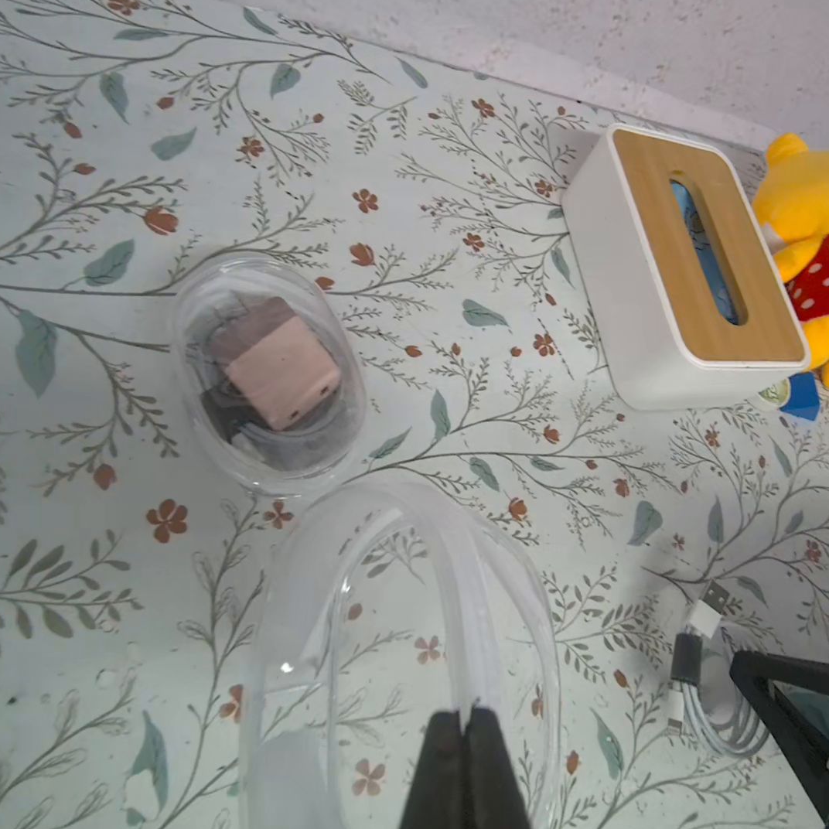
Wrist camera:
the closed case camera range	25.4cm
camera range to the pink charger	24.0cm
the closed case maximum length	12.7cm
